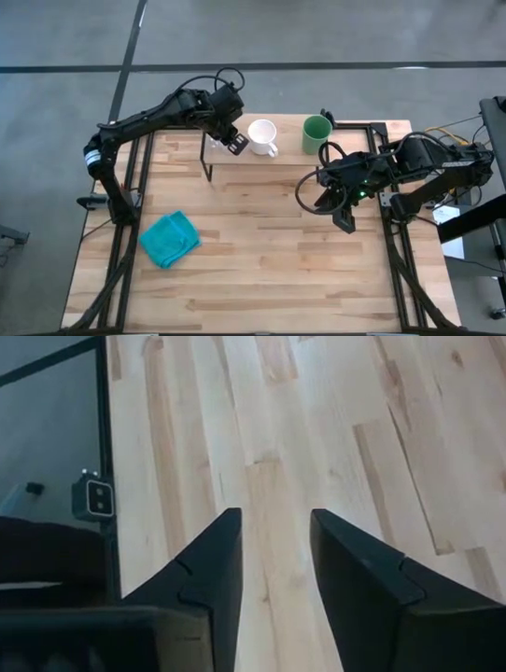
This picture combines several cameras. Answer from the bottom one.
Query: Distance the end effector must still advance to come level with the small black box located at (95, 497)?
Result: Roughly 33.8 centimetres ahead of the tips.
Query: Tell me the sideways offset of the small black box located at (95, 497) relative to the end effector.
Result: Should be 20.0 centimetres left.
